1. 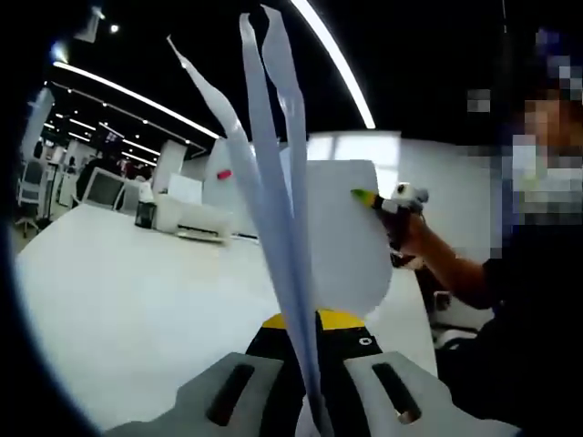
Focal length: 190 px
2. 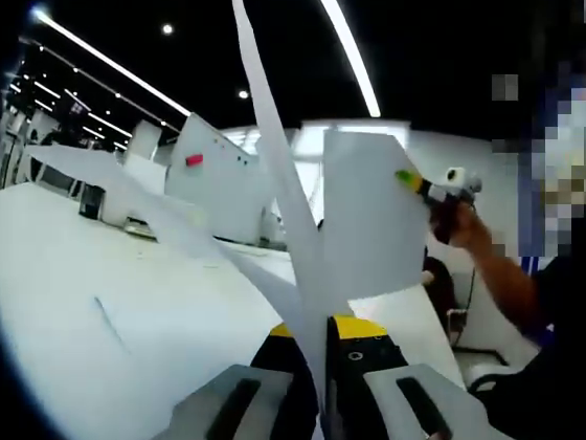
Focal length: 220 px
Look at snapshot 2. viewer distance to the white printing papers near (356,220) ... 0.34 metres
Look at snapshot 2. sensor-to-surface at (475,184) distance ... 0.31 metres
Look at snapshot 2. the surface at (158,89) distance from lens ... 2.89 metres
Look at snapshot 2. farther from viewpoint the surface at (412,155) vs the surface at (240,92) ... The surface at (240,92)
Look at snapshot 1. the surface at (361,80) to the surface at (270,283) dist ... 2.75 metres
